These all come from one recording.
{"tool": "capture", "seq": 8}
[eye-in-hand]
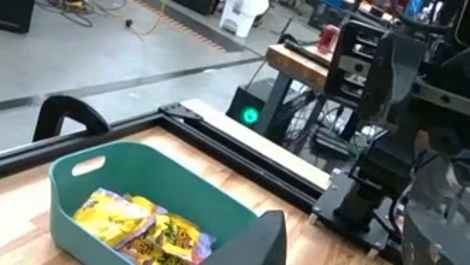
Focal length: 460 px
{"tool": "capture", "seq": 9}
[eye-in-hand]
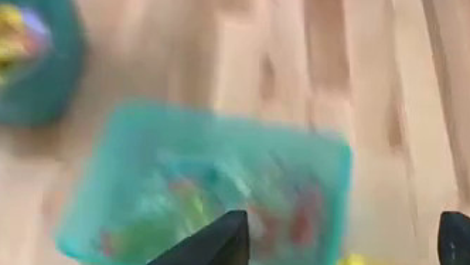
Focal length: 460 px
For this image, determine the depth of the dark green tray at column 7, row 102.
Its depth is about 1.3 ft.
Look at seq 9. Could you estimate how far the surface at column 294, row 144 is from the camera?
Somewhere near 1.4 ft.
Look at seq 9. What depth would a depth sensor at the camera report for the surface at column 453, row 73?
The surface at column 453, row 73 sits about 1.5 ft away.
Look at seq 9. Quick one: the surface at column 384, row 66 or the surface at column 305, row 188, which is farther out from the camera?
The surface at column 384, row 66 is further.
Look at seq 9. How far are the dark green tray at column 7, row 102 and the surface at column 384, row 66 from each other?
Approximately 1.1 ft.
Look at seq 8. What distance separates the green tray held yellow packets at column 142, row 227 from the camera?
I'd say 1.6 ft.
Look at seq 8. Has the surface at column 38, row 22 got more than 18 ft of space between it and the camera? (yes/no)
No
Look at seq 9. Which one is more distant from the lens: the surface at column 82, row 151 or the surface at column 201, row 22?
The surface at column 201, row 22 is further away.
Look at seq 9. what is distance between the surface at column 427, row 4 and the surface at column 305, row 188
Just about 0.9 ft.
